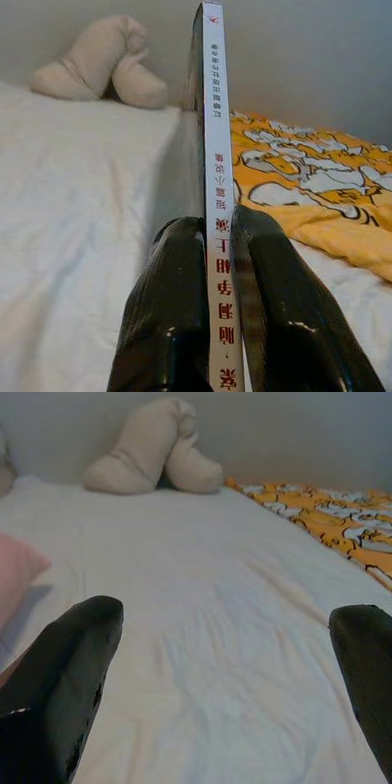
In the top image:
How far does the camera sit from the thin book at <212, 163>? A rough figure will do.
10 cm

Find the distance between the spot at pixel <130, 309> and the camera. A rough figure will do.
6 cm

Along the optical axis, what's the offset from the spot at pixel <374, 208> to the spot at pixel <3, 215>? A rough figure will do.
-15 cm

